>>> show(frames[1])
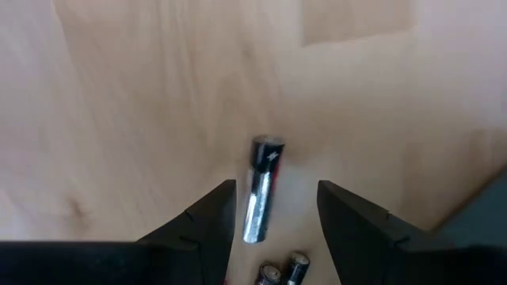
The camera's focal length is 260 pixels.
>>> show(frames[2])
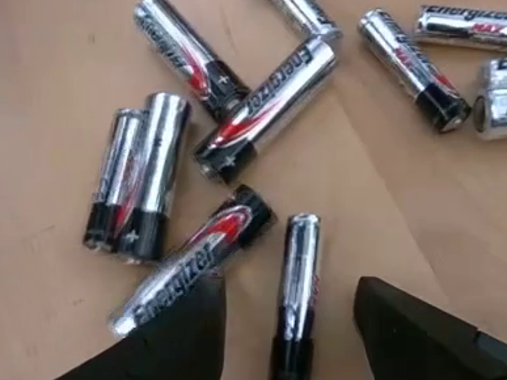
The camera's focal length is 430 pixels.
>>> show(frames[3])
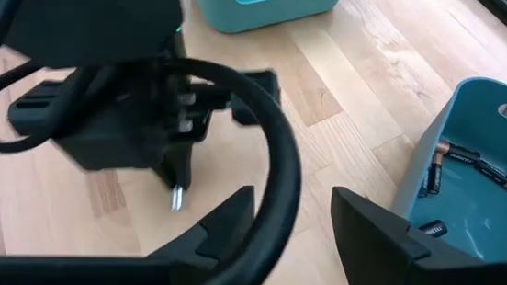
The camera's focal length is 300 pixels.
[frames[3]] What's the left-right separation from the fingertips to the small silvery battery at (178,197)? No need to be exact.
Left by 9 centimeters.
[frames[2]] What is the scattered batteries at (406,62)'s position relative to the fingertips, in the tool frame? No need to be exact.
Right by 3 centimeters, up by 6 centimeters, forward by 3 centimeters.
